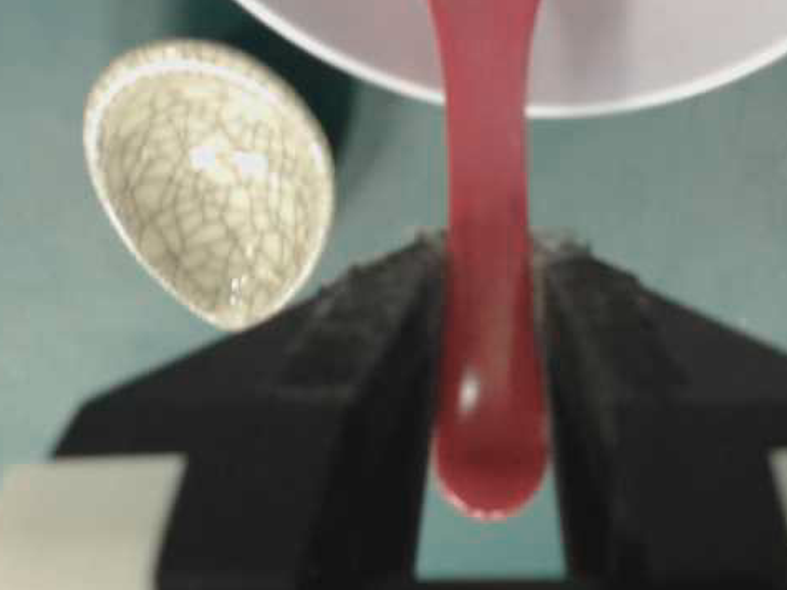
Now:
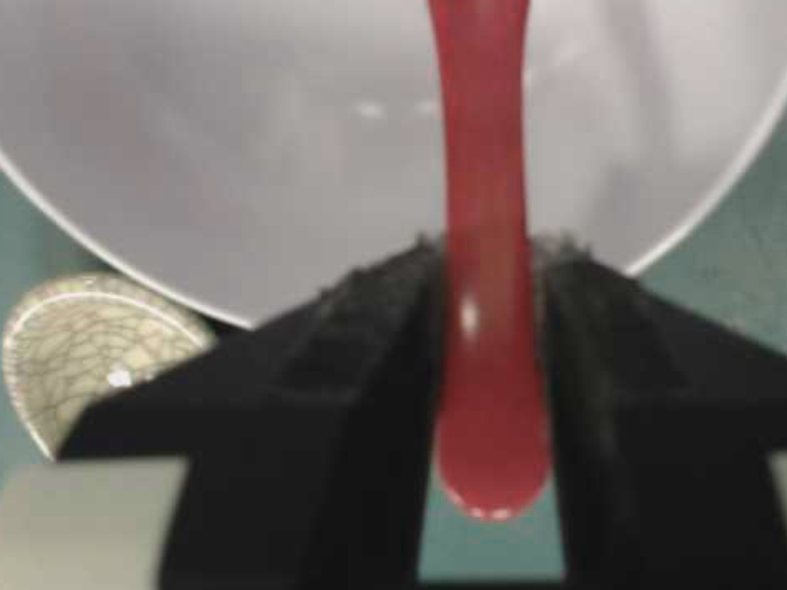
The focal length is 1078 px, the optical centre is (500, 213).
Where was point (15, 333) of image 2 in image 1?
[101, 106]
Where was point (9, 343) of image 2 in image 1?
[93, 117]
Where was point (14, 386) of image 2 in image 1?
[95, 164]
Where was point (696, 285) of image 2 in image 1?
out of view
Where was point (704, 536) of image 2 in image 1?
on the gripper
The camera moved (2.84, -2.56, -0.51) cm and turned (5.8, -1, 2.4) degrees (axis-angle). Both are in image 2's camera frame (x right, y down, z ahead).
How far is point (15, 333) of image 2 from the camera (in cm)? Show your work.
In image 1: (101, 106)
Lens distortion: small
With the camera's turn undone = (101, 106) rotated by (-5.8, 1, -2.4) degrees = (122, 232)
Parallax in x = 122 - 15 = 107 px
Pixels from centre = 122 - 500 = -378 px
Depth = (focal length * move right - pixels from centre * move ahead) / parallax = (1078 * 2.84 - (-378) * (-0.51)) / 107 = (3061.52 - 192.78) / 107 = 2868.74 / 107 = 26.8 cm
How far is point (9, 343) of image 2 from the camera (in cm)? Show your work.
In image 1: (93, 117)
Lens distortion: small
With the camera's turn undone = (93, 117) rotated by (-5.8, 1, -2.4) degrees = (114, 243)
Parallax in x = 114 - 9 = 105 px
Pixels from centre = 114 - 500 = -386 px
Depth = (focal length * move right - pixels from centre * move ahead) / parallax = (1078 * 2.84 - (-386) * (-0.51)) / 105 = (3061.52 - 196.86) / 105 = 2864.66 / 105 = 27.3 cm
